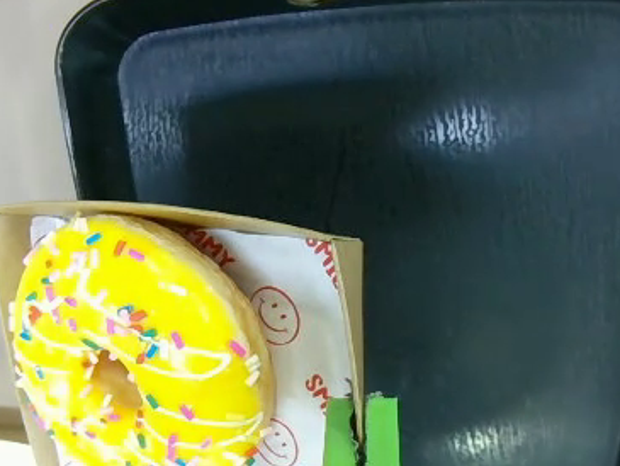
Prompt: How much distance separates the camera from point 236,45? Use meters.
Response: ~0.265 meters

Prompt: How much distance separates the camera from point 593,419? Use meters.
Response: ~0.310 meters

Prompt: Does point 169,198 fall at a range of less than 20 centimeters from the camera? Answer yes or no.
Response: no

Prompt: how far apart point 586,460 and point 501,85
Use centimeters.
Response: ~22.2 centimeters

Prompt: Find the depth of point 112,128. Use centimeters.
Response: ~27.9 centimeters

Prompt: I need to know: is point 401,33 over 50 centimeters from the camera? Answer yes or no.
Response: no

